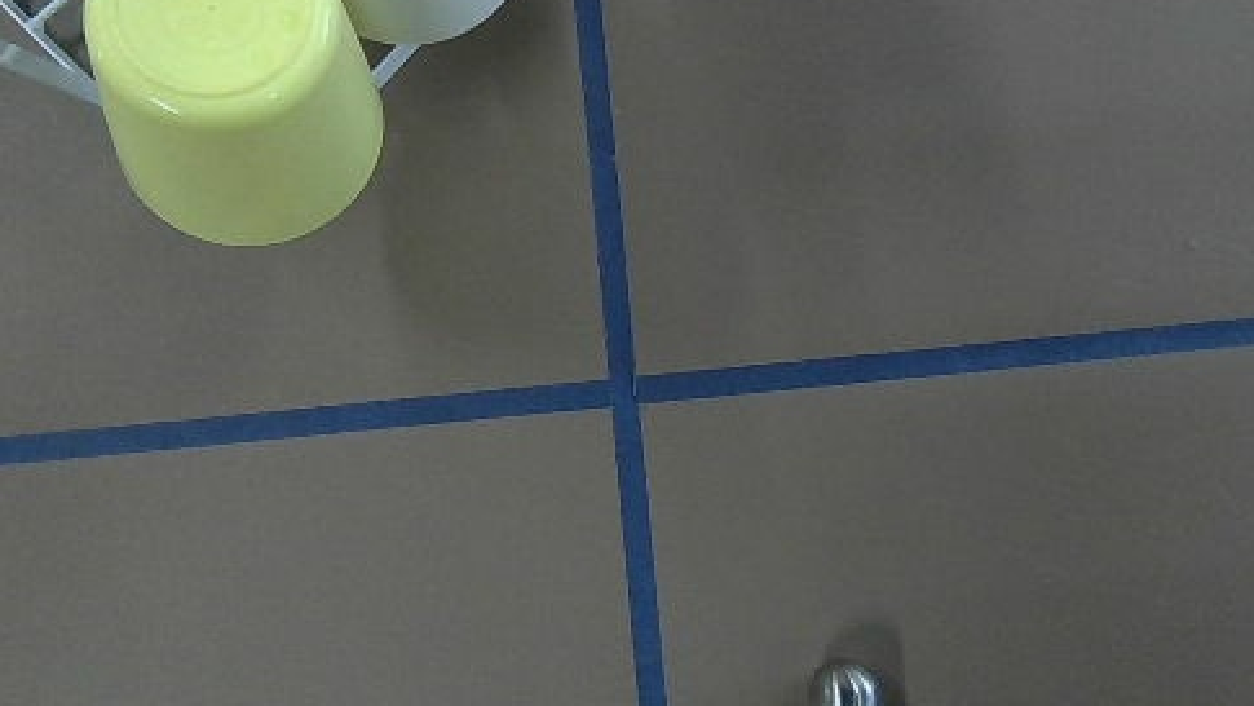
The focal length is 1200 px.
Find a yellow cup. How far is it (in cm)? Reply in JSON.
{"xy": [239, 96], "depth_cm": 28.0}
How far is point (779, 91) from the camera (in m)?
0.433
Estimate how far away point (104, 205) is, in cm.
43.2
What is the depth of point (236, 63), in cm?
28.0
